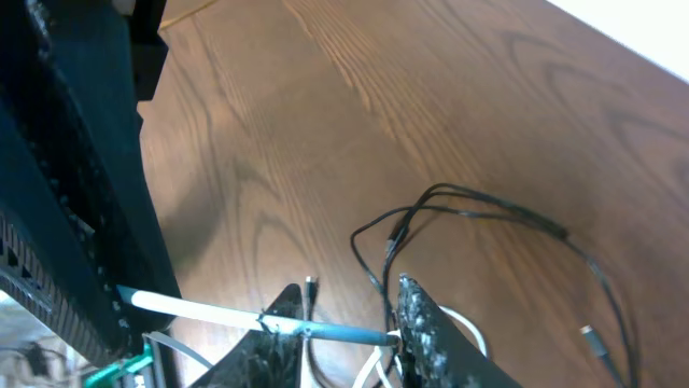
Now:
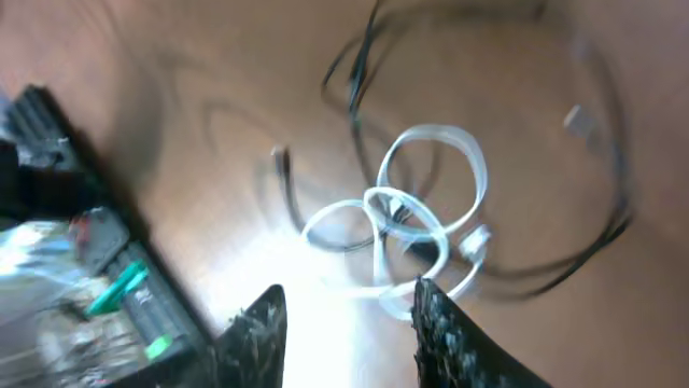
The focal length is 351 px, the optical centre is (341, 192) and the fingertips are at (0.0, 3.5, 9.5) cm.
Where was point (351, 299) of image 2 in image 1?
out of view
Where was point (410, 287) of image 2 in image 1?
out of view
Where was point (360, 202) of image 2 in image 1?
[374, 351]
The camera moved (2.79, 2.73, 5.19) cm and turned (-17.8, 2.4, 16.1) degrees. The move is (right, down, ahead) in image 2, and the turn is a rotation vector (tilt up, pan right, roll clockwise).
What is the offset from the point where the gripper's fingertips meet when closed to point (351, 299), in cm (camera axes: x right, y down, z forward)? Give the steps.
Same point in image 1: out of view, so can't triangulate
Depth ≈ 35.2 cm
Right of the camera = (x − centre x) × depth ÷ focal length = (351 − 341) × 35.2 ÷ 351 = 1.0 cm
Down from the camera = (y − centre y) × depth ÷ focal length = (299 − 192) × 35.2 ÷ 351 = 10.7 cm
Offset = (right, down, depth) − fingertips = (1.0, 10.7, 35.2) − (0.0, 3.5, 9.5) = (1.0, 7.2, 25.7) cm
Between the fingers? no
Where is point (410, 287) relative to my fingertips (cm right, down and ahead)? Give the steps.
Same point in image 1: out of view, so can't triangulate
Depth ≈ 33.7 cm
Right of the camera = (x − centre x) × depth ÷ focal length = (410 − 341) × 33.7 ÷ 351 = 6.6 cm
Down from the camera = (y − centre y) × depth ÷ focal length = (287 − 192) × 33.7 ÷ 351 = 9.1 cm
Offset = (right, down, depth) − fingertips = (6.6, 9.1, 33.7) − (0.0, 3.5, 9.5) = (6.6, 5.6, 24.2) cm
Between the fingers? no
